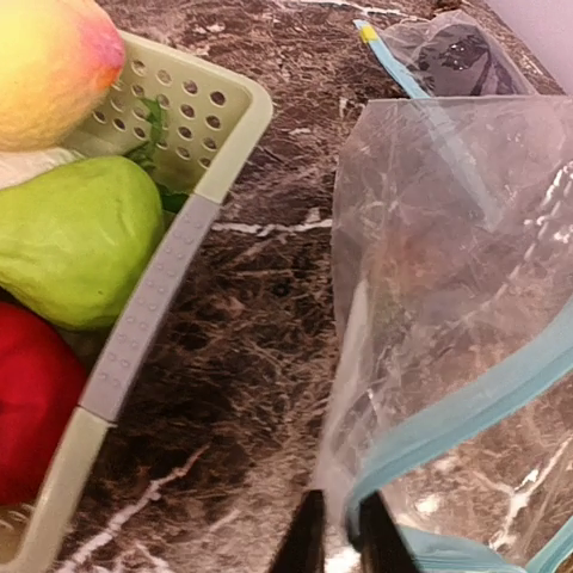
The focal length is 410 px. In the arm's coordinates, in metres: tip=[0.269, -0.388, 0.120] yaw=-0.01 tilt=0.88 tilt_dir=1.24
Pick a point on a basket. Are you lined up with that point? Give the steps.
Basket: pixel (220, 112)
Where the gripper would land if lowered vertically: (343, 505)
Offset right in the picture ≈ -0.044 m
Offset up in the picture ≈ 0.156 m
Picture right, in the arm's axes = (cos(yaw), sin(yaw)) = (cos(-0.01), sin(-0.01)) = (1.000, -0.010)
Picture up, in the arm's axes = (-sin(yaw), cos(yaw)) = (0.010, 1.000)
Move = offset right * picture right + offset up * picture up = -0.044 * (1.000, -0.010) + 0.156 * (0.010, 1.000) = (-0.042, 0.156) m
Target = tip + move = (0.269, -0.388) + (-0.042, 0.156) = (0.227, -0.232) m
Distance to move = sqrt((-0.042)^2 + 0.156^2) = 0.162 m
Lined up (within 0.02 m)? 0.162 >= 0.02, so no
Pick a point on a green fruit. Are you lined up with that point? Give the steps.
Green fruit: pixel (66, 239)
Where the gripper would land if lowered vertically: (343, 505)
Offset right in the picture ≈ -0.086 m
Offset up in the picture ≈ 0.071 m
Picture right, in the arm's axes = (cos(yaw), sin(yaw)) = (cos(-0.01), sin(-0.01)) = (1.000, -0.010)
Picture up, in the arm's axes = (-sin(yaw), cos(yaw)) = (0.010, 1.000)
Move = offset right * picture right + offset up * picture up = -0.086 * (1.000, -0.010) + 0.071 * (0.010, 1.000) = (-0.085, 0.072) m
Target = tip + move = (0.269, -0.388) + (-0.085, 0.072) = (0.184, -0.316) m
Distance to move = sqrt((-0.085)^2 + 0.072^2) = 0.111 m
Lined up (within 0.02 m)? 0.111 >= 0.02, so no
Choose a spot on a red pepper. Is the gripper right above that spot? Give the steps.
Red pepper: pixel (24, 376)
Where the gripper would land if lowered vertically: (343, 505)
Offset right in the picture ≈ -0.096 m
Offset up in the picture ≈ 0.028 m
Picture right, in the arm's axes = (cos(yaw), sin(yaw)) = (cos(-0.01), sin(-0.01)) = (1.000, -0.010)
Picture up, in the arm's axes = (-sin(yaw), cos(yaw)) = (0.010, 1.000)
Move = offset right * picture right + offset up * picture up = -0.096 * (1.000, -0.010) + 0.028 * (0.010, 1.000) = (-0.096, 0.029) m
Target = tip + move = (0.269, -0.388) + (-0.096, 0.029) = (0.173, -0.359) m
Distance to move = sqrt((-0.096)^2 + 0.029^2) = 0.100 m
Lined up (within 0.02 m)? 0.100 >= 0.02, so no
